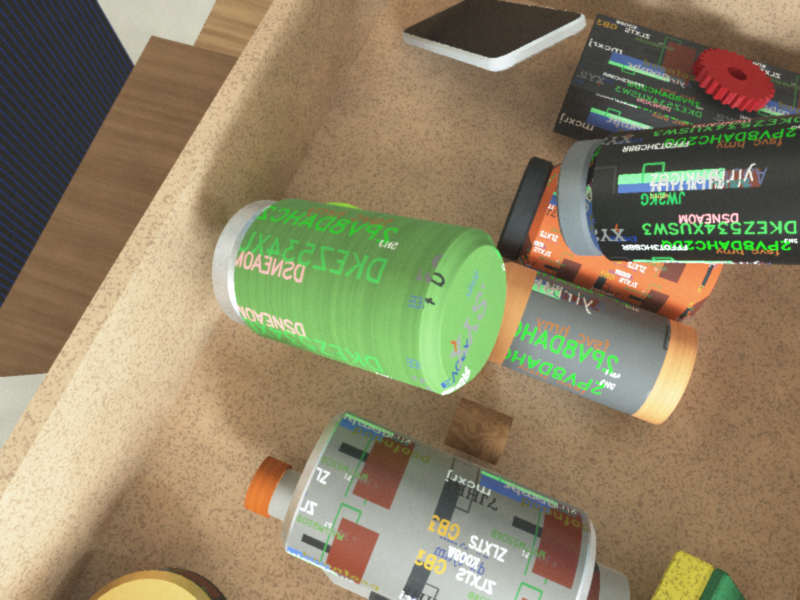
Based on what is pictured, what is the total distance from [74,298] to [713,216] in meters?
0.38

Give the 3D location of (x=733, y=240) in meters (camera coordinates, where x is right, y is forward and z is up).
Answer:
(0.144, 0.278, 0.026)

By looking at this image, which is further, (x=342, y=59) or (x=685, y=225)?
(x=342, y=59)

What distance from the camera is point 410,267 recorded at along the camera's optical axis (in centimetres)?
25.3

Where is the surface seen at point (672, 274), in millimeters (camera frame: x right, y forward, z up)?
(153, 362, 14)

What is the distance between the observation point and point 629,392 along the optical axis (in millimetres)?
354

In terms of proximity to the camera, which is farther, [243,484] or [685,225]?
[243,484]

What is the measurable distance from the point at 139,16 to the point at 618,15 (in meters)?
1.20

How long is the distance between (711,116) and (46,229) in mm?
448

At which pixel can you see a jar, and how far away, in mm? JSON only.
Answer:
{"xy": [364, 288], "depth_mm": 260}

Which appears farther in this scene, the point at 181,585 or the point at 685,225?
the point at 181,585

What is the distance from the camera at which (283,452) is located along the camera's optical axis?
0.39 metres

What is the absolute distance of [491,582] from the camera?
25.0 centimetres

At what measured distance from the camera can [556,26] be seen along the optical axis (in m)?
0.39

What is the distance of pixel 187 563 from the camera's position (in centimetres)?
37.0

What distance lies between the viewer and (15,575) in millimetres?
302

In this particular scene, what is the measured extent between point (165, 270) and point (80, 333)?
0.178ft

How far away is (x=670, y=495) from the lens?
0.38 m
